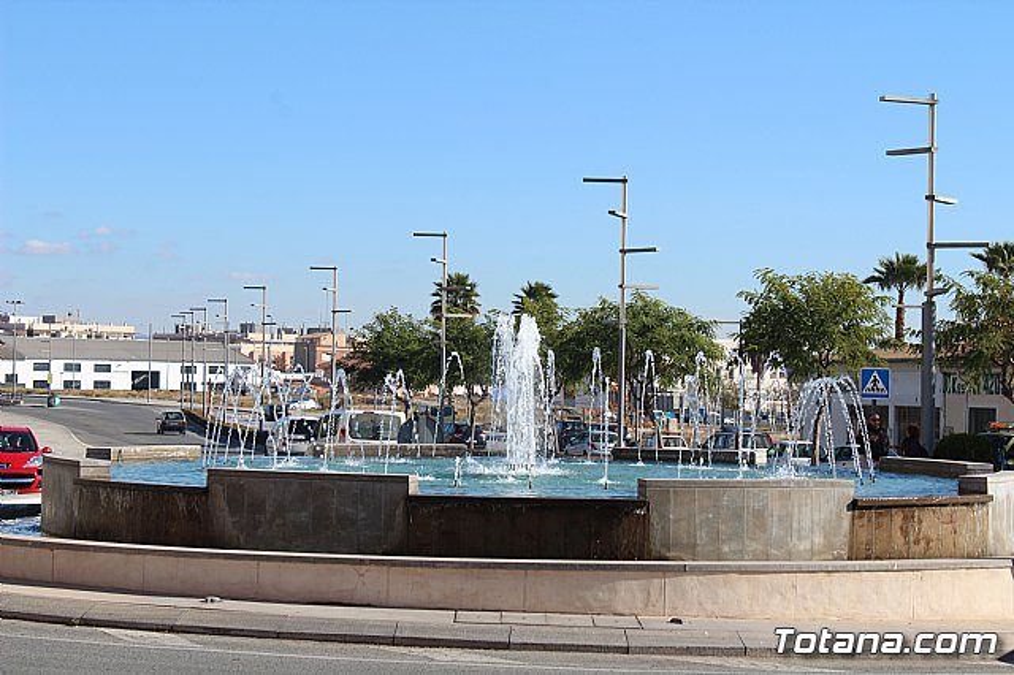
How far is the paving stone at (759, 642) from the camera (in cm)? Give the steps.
Edge pixels: (740, 640), (775, 640)
Physical size ≈ 32.5 cm
Size in pixels = 775 - 740 = 35 px
Focal length ≈ 1470 px
Depth = focal length · physical size / size in pixels = 1470 · 32.5 / 35 = 1365.0 cm
